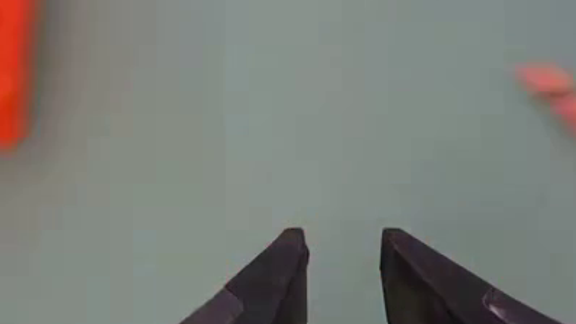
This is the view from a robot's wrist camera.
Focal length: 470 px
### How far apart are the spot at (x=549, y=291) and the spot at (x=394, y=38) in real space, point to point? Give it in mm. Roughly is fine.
roughly 142 millimeters

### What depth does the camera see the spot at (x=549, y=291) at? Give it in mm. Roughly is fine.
roughly 208 millimeters

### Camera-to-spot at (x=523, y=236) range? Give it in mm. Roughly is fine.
roughly 215 millimeters

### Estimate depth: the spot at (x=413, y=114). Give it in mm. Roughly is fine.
roughly 231 millimeters

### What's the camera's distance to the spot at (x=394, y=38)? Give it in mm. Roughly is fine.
roughly 239 millimeters

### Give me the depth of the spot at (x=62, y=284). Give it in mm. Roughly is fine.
roughly 232 millimeters

